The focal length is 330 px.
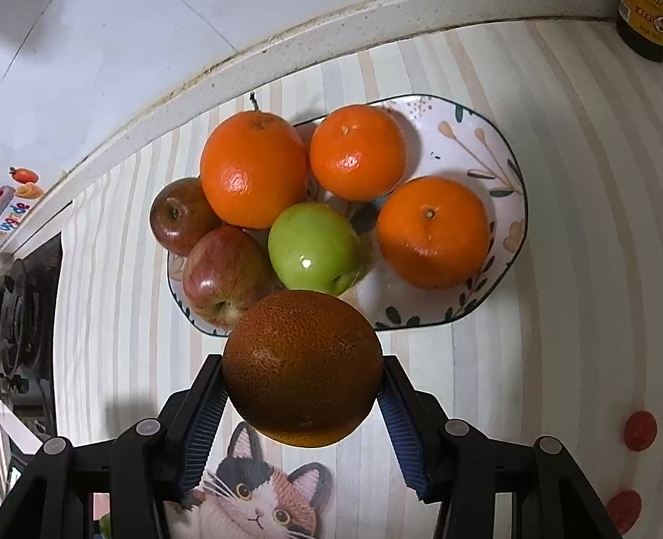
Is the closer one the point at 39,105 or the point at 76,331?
the point at 39,105

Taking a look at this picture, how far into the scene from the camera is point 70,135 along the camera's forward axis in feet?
1.087

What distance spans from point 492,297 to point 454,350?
0.040 m

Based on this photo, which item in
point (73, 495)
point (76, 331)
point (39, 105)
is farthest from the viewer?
point (76, 331)

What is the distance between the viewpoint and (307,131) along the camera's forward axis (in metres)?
0.237

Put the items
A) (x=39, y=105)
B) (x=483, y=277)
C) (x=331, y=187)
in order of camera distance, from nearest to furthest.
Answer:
1. (x=483, y=277)
2. (x=331, y=187)
3. (x=39, y=105)

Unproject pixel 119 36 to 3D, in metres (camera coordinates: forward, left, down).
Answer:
(0.214, 0.196, -0.229)

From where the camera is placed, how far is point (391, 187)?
20.2 centimetres

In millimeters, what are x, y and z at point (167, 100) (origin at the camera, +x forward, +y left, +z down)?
(314, 182, -195)

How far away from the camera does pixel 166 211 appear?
0.738 feet

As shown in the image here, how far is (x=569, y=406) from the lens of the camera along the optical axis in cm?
15.5

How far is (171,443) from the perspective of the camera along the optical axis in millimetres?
64

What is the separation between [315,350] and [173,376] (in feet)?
0.818

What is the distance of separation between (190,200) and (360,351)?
7.28 inches

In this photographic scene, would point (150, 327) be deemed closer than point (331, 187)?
No

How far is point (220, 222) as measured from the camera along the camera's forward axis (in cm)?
23.6

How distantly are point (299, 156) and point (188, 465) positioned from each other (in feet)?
0.612

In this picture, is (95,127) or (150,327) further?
(95,127)

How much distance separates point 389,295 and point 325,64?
0.764 feet

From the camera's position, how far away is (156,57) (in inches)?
10.13

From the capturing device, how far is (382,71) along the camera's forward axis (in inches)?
10.12

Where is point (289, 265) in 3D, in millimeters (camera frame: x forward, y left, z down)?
(188, 23, -2)

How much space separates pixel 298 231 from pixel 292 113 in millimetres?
160
